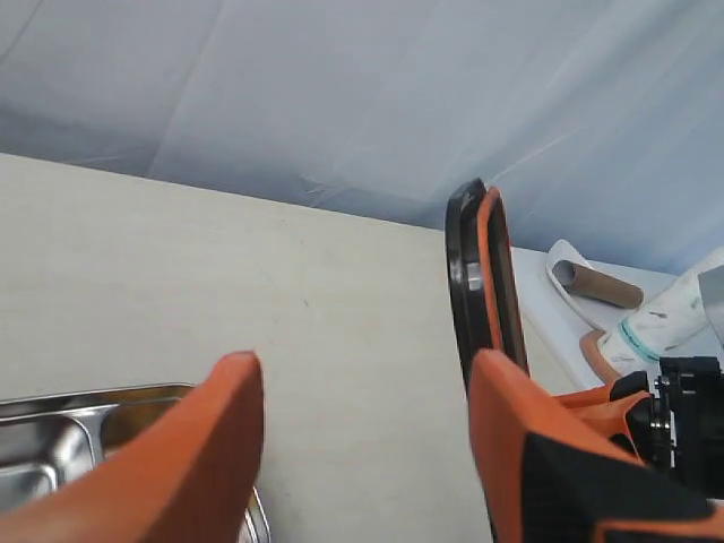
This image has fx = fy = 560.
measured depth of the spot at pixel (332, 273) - 72.5 centimetres
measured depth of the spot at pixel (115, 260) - 53.9 centimetres
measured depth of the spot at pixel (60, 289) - 48.3 centimetres
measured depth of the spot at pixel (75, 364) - 44.2 centimetres
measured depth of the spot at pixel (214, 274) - 60.1 centimetres
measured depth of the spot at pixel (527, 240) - 118.3 centimetres
